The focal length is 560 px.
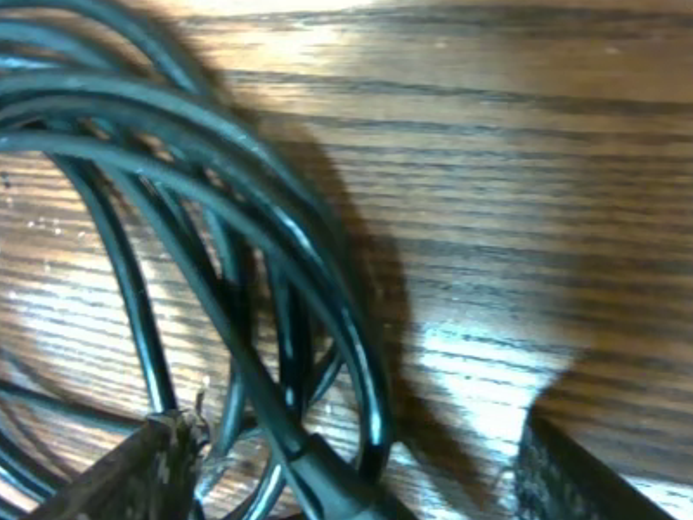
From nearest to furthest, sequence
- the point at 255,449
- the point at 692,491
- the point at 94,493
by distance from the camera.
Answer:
the point at 94,493
the point at 692,491
the point at 255,449

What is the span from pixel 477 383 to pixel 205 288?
51 millimetres

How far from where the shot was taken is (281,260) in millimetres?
93

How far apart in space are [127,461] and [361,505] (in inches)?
1.55

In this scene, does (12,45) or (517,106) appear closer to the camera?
(517,106)

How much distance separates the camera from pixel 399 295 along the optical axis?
3.79 inches

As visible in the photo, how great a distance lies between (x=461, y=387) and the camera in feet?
0.323

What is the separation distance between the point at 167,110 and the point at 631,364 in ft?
0.276

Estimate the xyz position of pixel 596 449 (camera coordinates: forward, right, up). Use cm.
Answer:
(9.3, 4.2, -3.2)

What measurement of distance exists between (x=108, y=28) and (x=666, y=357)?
0.350ft

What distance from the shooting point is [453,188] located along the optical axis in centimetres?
8.6

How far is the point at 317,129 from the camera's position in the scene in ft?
0.297

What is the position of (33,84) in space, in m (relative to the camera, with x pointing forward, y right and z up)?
(0.098, -0.055, 0.031)

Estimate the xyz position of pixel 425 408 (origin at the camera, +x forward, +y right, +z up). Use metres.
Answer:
(0.103, 0.014, -0.027)

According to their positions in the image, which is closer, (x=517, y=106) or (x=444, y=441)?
(x=517, y=106)

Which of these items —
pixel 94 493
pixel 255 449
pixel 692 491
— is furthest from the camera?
pixel 255 449

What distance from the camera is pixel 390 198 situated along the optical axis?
3.56 inches

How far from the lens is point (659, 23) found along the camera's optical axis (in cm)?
6.8

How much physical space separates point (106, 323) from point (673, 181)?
0.375 ft

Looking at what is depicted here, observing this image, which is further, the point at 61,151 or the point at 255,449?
the point at 255,449

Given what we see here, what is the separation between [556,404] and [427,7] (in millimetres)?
66

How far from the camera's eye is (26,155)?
0.118m

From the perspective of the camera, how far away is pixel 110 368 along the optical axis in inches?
5.26
